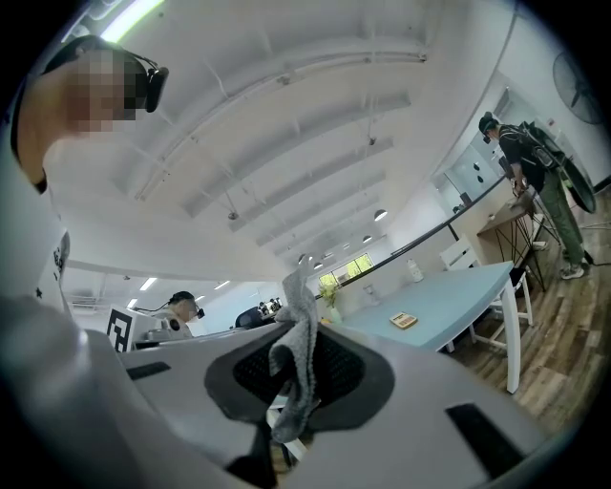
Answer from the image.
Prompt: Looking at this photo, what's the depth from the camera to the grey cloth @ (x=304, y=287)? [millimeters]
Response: Looks like 100 millimeters.

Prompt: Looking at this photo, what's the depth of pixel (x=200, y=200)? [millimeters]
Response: Looks like 2517 millimeters.

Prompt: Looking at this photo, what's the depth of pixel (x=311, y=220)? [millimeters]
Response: Looks like 5040 millimeters.

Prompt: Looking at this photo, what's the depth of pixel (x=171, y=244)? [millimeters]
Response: Looks like 2118 millimeters.

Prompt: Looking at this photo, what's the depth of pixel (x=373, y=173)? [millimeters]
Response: Looks like 4249 millimeters.

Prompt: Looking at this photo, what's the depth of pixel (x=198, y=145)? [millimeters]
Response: Looks like 1636 millimeters.

